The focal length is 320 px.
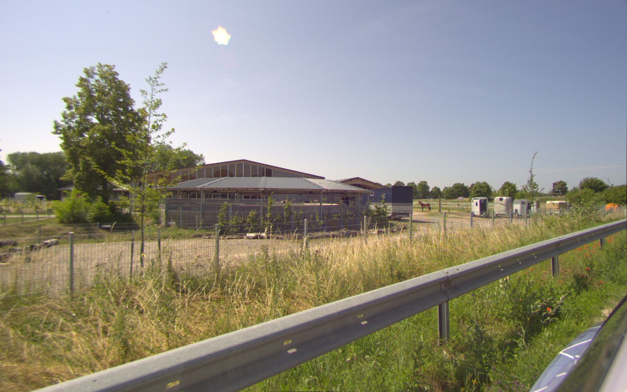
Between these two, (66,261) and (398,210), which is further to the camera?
(398,210)

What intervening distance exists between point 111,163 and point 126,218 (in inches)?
199

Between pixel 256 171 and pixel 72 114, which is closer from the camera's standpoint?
pixel 72 114

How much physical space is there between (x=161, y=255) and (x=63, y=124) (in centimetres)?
2641

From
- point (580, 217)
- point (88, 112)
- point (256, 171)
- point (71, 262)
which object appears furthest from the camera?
point (256, 171)

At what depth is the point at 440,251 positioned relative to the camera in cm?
973

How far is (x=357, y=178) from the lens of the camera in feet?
168

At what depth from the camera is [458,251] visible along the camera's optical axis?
9120 millimetres

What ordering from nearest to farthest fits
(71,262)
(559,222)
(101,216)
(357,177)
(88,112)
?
(71,262)
(559,222)
(101,216)
(88,112)
(357,177)

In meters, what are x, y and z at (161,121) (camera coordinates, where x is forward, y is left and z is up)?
(7.00, 3.18, 1.48)

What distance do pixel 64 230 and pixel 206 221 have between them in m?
10.6

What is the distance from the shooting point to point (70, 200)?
24.2m

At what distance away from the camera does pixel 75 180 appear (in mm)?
30678

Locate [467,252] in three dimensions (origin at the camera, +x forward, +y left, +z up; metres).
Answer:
(9.19, -4.48, -1.65)

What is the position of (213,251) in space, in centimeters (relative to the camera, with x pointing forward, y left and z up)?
(1348, 400, -236)

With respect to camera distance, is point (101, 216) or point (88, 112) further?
point (88, 112)

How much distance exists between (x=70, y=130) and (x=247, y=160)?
23.2 meters

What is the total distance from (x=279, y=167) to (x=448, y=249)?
43.0 metres

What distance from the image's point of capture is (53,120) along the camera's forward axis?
29883mm

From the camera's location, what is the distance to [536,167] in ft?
74.5

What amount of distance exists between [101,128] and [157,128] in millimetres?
26577

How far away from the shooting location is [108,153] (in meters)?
29.2

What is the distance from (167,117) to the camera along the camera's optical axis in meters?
6.96
